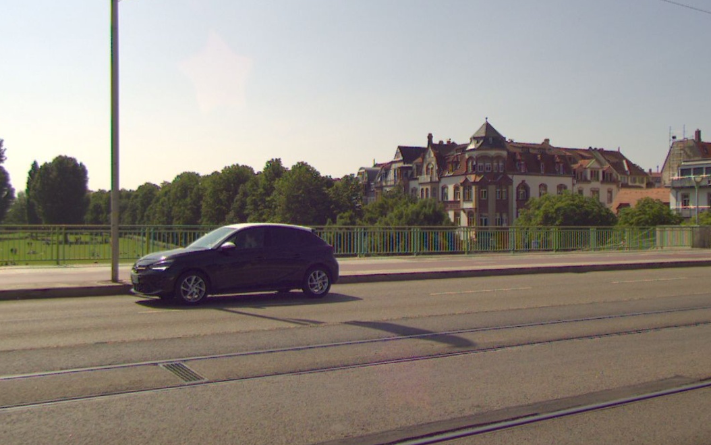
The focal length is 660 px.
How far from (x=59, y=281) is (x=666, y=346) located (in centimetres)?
1096

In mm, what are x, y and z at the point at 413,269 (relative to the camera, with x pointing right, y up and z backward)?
(1515, -1183, -17813)

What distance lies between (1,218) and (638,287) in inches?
611

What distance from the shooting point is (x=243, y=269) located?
12.3 meters

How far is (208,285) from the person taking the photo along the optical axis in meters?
11.9

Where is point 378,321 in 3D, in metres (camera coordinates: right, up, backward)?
(0.28, -1.20, -8.46)

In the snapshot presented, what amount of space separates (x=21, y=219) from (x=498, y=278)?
12.4 meters

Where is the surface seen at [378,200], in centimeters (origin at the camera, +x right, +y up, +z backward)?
(252, 250, -7820)

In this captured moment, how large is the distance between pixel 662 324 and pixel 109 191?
427 inches

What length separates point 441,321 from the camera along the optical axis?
27.7 feet

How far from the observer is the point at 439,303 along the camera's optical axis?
11.2 metres

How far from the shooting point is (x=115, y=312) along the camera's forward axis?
9859mm

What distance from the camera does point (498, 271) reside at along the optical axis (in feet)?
60.3

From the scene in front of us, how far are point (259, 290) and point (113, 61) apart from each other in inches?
227

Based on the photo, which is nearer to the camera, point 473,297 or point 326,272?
point 473,297

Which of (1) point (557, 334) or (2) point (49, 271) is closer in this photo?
(1) point (557, 334)

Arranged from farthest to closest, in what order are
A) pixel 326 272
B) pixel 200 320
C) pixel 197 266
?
pixel 326 272
pixel 197 266
pixel 200 320

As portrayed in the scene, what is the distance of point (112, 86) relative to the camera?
14.1 meters

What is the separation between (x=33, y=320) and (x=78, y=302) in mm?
2440

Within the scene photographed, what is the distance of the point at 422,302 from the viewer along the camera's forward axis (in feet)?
36.8

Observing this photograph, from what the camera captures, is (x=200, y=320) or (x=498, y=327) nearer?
(x=498, y=327)

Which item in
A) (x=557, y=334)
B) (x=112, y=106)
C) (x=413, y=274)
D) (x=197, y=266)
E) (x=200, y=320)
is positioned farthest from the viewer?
(x=413, y=274)

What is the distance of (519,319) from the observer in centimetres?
888
